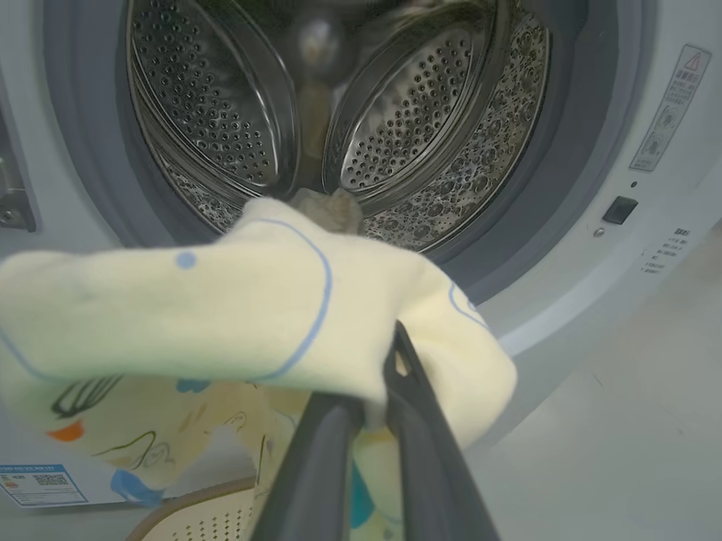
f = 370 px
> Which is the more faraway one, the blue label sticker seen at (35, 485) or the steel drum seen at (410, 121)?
Comparing how far the blue label sticker seen at (35, 485) and the steel drum seen at (410, 121) are from the camera, the farther is the steel drum.
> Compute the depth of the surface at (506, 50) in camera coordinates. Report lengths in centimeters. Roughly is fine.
Along the camera's viewing axis, the surface at (506, 50) is 39 cm out.
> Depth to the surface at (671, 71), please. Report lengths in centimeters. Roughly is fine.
Measured from the camera, the surface at (671, 71) is 19 cm away.
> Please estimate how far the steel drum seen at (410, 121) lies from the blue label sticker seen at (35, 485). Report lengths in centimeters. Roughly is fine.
The distance from the steel drum seen at (410, 121) to the blue label sticker seen at (35, 485) is 52 cm.
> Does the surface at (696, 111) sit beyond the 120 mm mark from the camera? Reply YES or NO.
YES.
